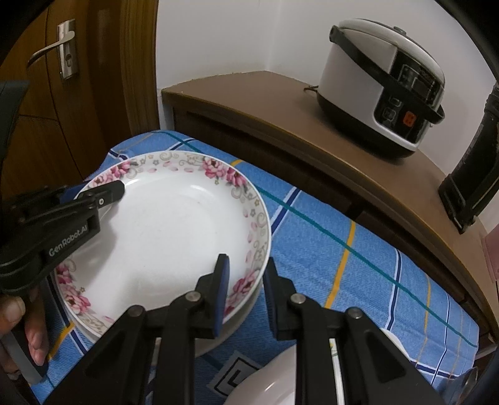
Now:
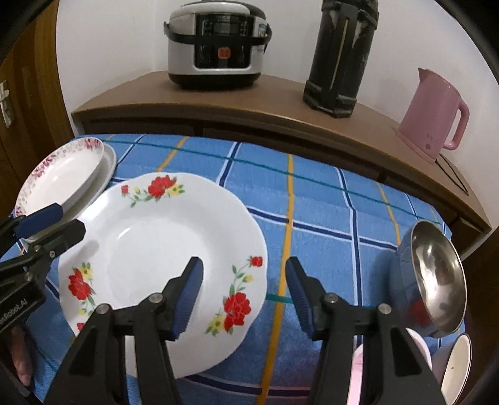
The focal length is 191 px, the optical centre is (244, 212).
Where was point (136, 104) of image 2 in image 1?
[284, 131]
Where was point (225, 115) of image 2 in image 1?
[397, 212]
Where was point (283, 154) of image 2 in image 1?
[424, 278]
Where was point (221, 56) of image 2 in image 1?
[405, 121]
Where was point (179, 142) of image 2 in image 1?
[347, 234]
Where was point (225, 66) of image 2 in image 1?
[402, 135]
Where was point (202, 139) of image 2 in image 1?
[369, 237]
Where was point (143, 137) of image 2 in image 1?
[294, 198]
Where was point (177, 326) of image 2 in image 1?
on the gripper
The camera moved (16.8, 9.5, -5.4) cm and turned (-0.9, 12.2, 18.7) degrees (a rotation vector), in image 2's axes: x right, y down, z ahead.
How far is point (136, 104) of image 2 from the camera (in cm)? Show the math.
In image 1: (284, 131)
Lens distortion: too large to triangulate
Estimated depth ≈ 27.1 cm
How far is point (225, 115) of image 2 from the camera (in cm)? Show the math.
In image 1: (397, 212)
Lens distortion: too large to triangulate
Estimated depth ≈ 27.0 cm
